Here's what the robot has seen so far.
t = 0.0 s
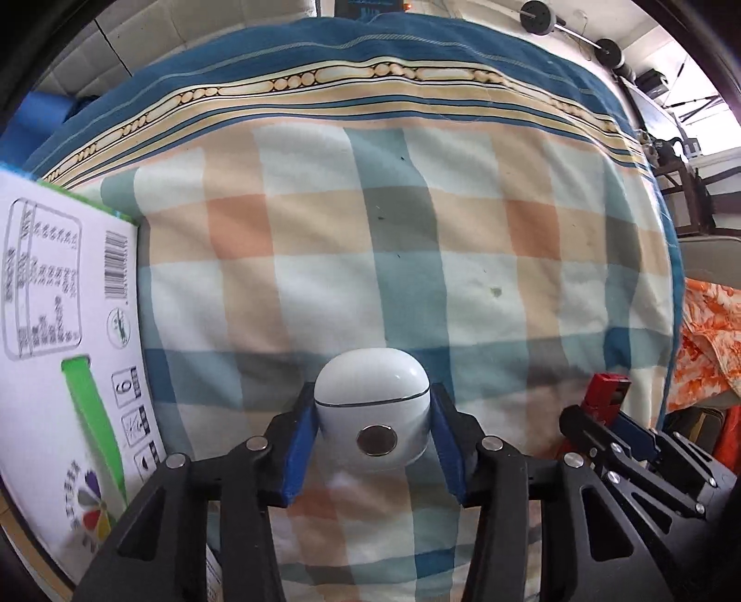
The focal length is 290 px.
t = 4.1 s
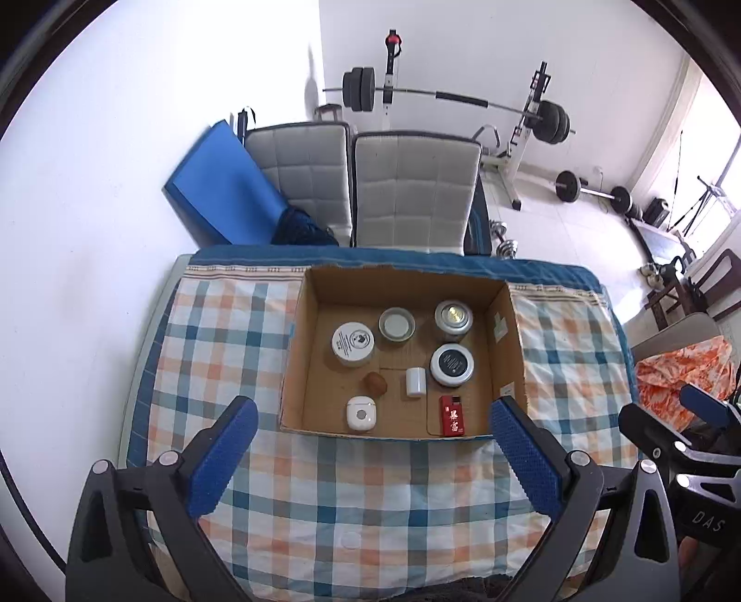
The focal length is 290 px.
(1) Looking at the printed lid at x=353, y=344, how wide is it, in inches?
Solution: Around 2.7 inches
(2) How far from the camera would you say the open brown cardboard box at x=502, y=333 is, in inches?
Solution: Around 17.3 inches
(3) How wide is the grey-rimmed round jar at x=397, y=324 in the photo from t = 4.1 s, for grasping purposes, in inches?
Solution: Around 2.5 inches
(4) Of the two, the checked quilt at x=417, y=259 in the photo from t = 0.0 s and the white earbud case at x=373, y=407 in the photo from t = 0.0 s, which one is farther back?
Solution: The checked quilt
